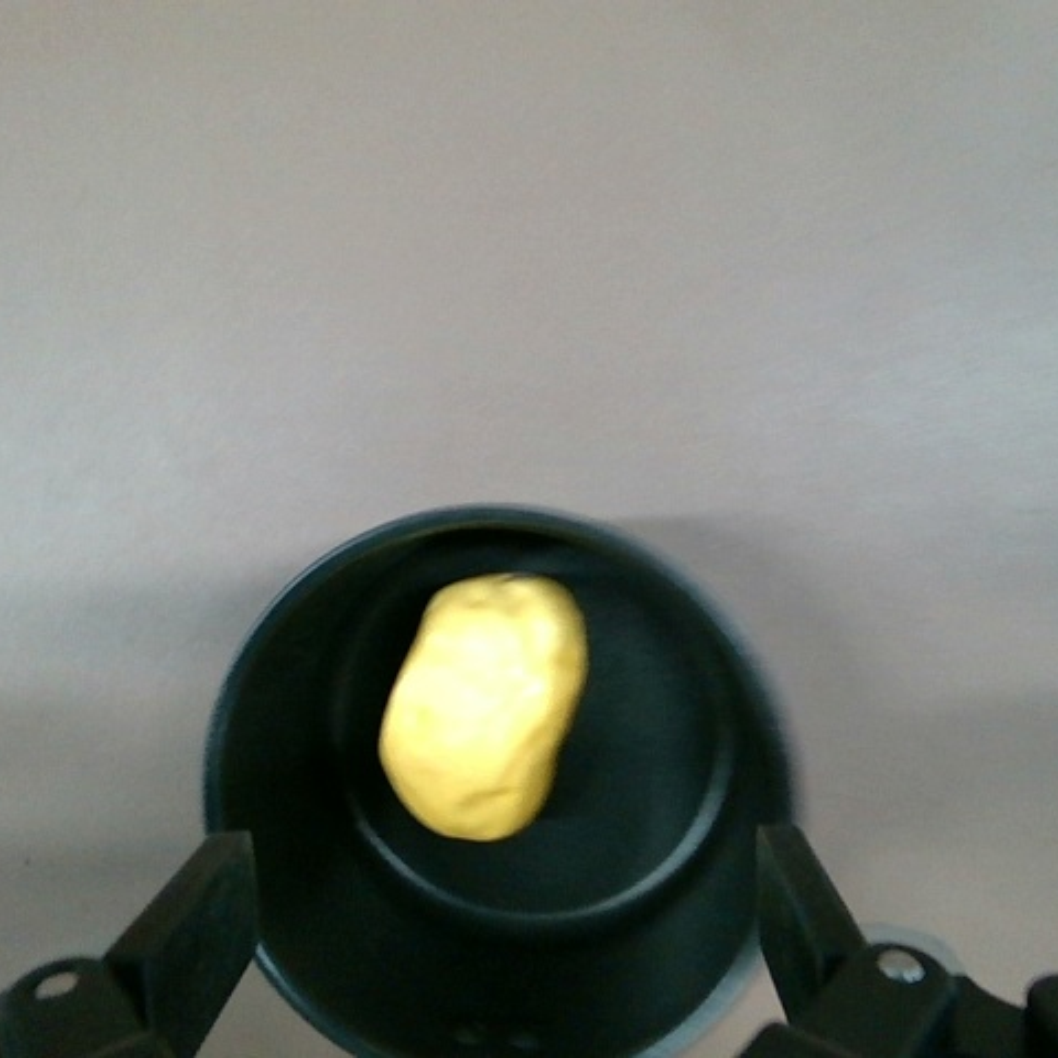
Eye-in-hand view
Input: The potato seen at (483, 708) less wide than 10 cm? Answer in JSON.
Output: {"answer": true}
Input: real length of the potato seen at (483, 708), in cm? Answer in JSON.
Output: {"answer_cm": 9.1}
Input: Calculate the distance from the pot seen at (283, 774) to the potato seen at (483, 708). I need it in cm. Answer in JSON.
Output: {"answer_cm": 7.6}
